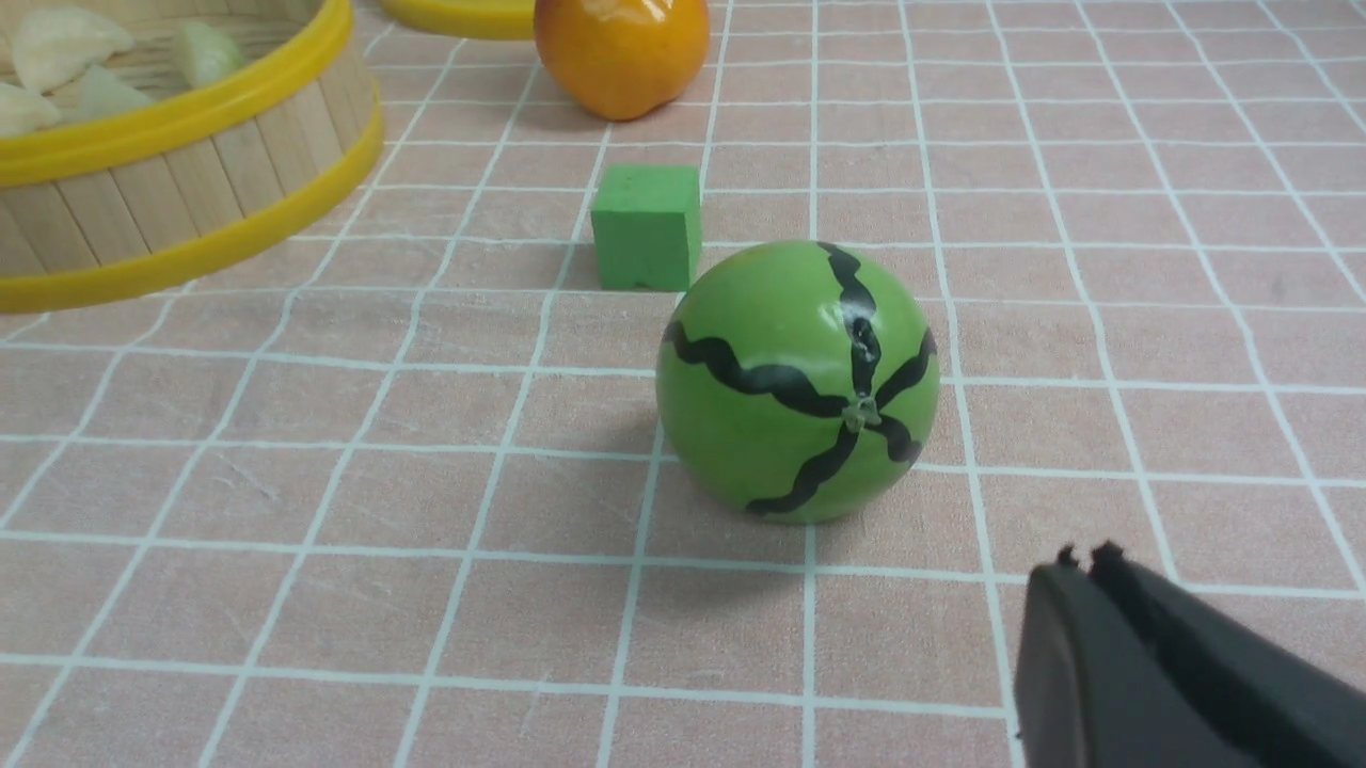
> Suppose a radar at the camera lens pinged once. Would the echo off the toy watermelon arrive after the echo off the dumpling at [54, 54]?
no
> Is a leftward sweep from the image centre the one that risks meeting the dumpling?
yes
> If the rule is 'grab the toy watermelon unless it is farther from the camera than the dumpling', should the toy watermelon be grabbed?
yes
> Sorting by position in the frame with the highest in the image listed first, which of the toy watermelon or the dumpling comes first?
the dumpling
> Tap the dumpling on its side nearest the toy watermelon. Does it scoot right or left as the camera sees it?
left
